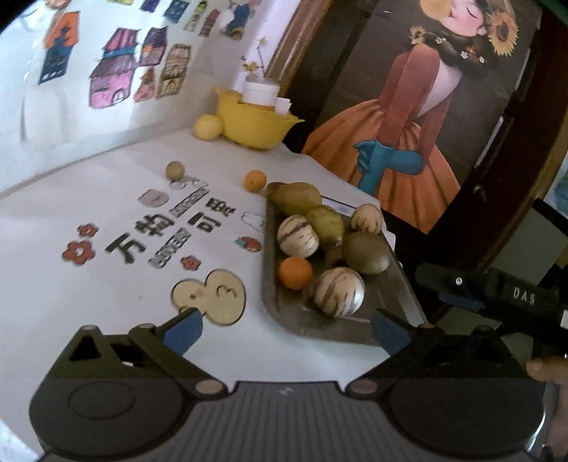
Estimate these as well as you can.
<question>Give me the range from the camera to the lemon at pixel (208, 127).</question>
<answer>approx. 490 mm</answer>
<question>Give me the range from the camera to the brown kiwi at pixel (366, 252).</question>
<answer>approx. 315 mm</answer>
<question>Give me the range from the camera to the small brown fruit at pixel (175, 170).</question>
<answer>approx. 324 mm</answer>
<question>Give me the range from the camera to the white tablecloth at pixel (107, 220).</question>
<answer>approx. 220 mm</answer>
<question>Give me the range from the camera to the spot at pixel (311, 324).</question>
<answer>approx. 235 mm</answer>
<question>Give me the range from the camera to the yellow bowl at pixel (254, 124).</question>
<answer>approx. 513 mm</answer>
